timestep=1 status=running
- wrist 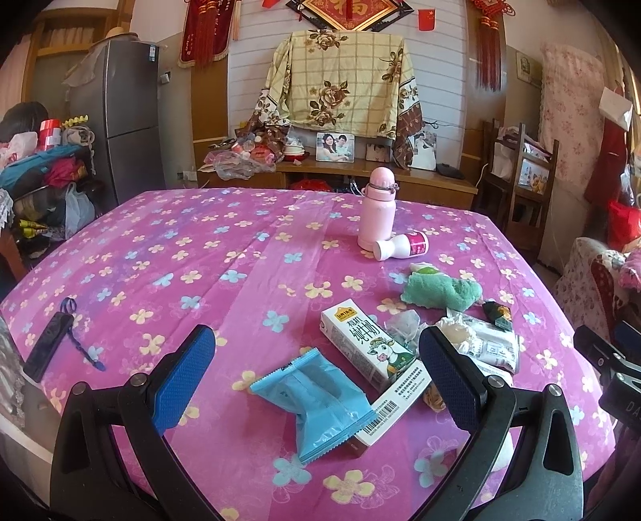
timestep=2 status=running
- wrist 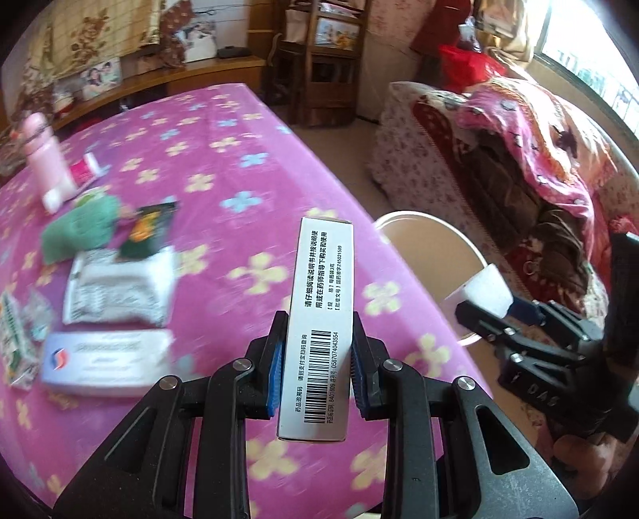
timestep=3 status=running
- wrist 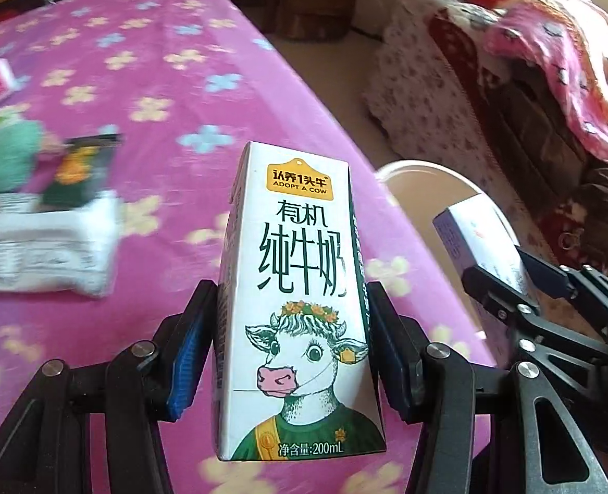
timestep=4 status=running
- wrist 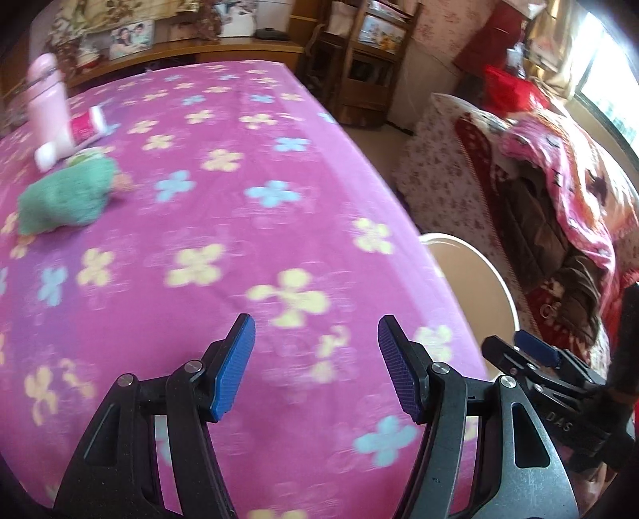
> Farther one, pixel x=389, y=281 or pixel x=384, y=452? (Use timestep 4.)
Pixel x=389, y=281
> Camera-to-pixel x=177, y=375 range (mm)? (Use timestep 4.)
67 millimetres
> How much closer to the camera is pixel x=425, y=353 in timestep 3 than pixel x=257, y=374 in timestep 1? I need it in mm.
179 millimetres
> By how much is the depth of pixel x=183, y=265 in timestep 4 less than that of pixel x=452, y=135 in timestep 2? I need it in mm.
419 millimetres
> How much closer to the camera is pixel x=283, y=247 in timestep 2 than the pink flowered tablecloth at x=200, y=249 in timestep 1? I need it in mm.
255 millimetres
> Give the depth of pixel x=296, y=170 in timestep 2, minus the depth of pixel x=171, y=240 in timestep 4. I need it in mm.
157 millimetres
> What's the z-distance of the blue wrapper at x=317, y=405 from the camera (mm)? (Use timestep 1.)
180 millimetres
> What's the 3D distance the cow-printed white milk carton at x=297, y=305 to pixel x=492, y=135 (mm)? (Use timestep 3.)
673 millimetres
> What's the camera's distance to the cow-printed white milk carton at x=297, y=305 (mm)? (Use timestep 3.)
96 millimetres
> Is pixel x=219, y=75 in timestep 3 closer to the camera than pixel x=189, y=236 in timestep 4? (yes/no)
No
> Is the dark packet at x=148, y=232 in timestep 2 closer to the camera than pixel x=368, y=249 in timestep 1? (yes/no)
Yes
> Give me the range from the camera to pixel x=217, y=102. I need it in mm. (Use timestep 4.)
297 millimetres
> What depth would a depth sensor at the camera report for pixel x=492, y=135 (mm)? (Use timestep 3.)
572 millimetres
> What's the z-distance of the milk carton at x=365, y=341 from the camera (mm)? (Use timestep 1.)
261 millimetres
